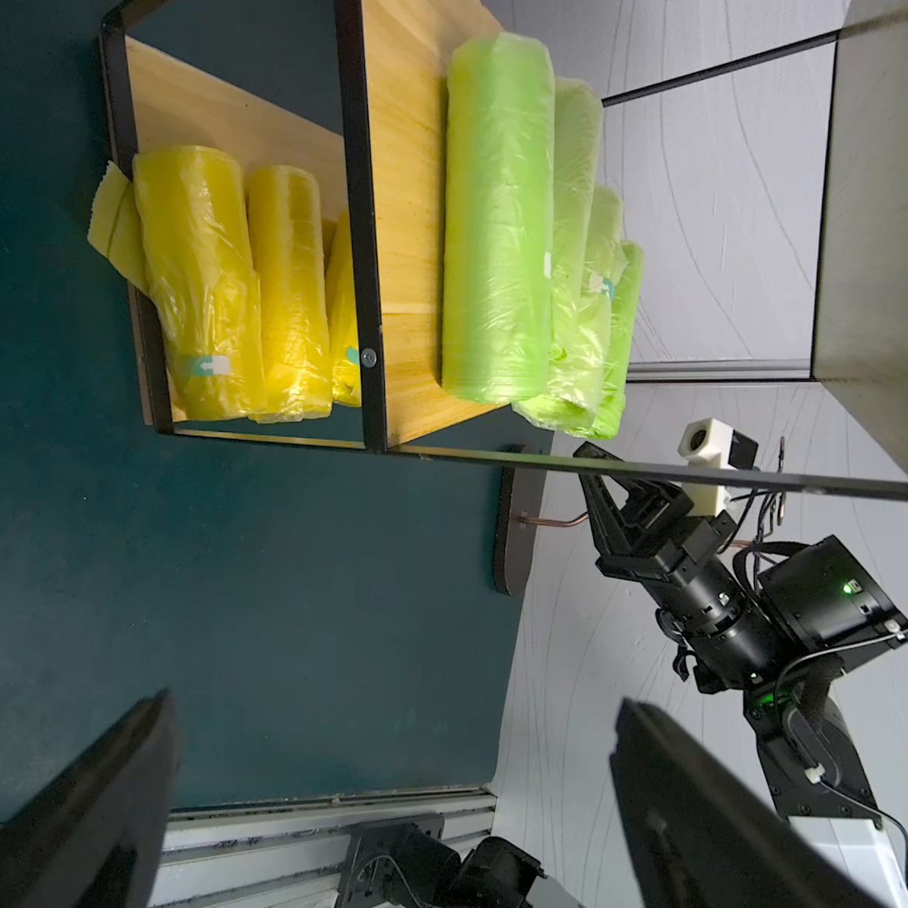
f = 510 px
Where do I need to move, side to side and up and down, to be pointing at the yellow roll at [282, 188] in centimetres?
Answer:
left 6.9 cm / up 7.5 cm
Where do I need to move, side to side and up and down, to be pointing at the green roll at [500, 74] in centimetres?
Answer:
right 4.0 cm / up 11.7 cm
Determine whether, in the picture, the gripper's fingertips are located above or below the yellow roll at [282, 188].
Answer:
below
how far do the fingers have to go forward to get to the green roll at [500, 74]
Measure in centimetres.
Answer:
about 17.9 cm
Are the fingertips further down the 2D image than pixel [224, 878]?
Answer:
no
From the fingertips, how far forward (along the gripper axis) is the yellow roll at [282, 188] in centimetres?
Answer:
about 27.5 cm
